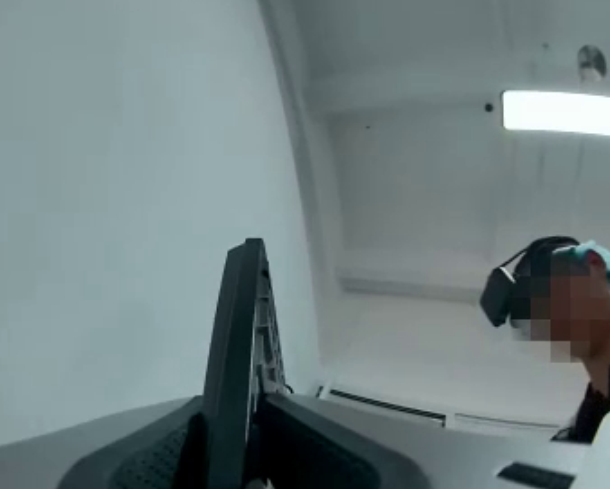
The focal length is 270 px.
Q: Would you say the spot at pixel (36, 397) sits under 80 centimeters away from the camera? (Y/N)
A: Y
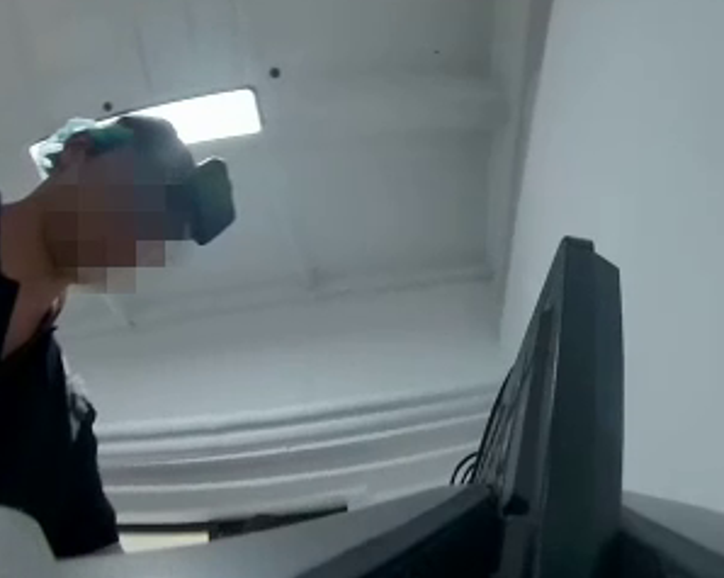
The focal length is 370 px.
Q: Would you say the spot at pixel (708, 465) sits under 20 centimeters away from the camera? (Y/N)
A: N
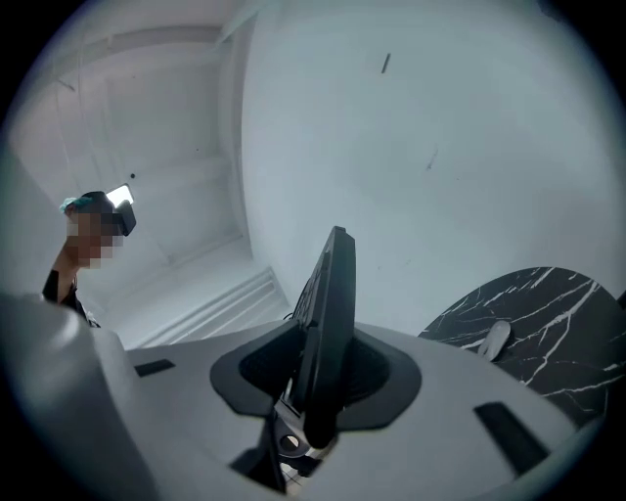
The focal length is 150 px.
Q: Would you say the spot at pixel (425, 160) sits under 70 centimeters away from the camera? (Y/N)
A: Y
